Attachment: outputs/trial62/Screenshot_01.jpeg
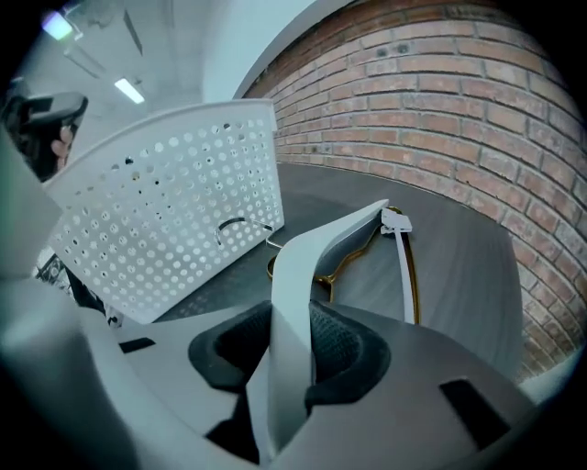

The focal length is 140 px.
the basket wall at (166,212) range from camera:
0.123 metres.
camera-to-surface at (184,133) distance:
0.103 metres.
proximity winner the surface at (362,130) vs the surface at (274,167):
The surface at (274,167).
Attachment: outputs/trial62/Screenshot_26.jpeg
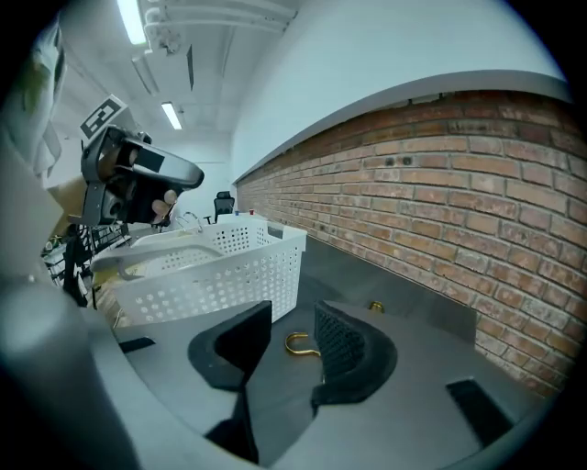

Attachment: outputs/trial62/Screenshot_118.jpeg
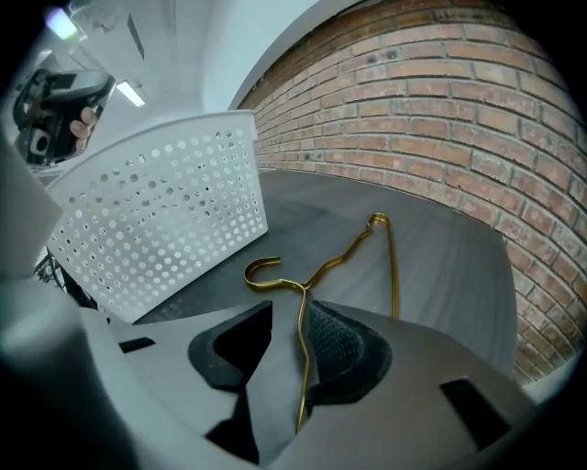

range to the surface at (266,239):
0.268 metres.
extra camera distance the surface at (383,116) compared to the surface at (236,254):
0.072 metres.
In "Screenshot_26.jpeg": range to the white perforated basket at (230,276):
0.196 metres.
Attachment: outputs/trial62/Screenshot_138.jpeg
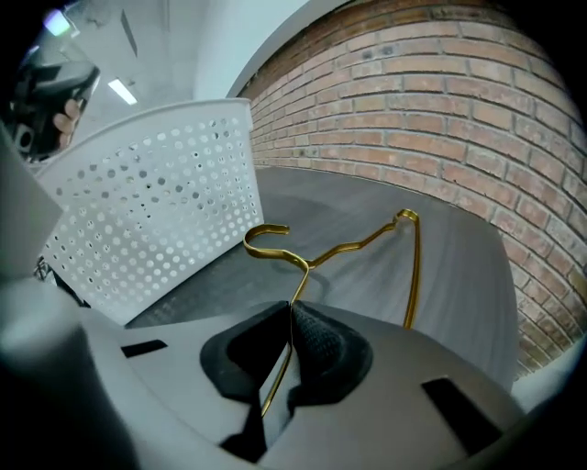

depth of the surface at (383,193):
0.351 metres.
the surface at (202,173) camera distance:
0.151 metres.
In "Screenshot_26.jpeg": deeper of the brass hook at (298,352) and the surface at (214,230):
The surface at (214,230).
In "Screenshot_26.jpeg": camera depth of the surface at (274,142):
1.028 metres.
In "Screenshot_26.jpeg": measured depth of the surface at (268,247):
0.231 metres.
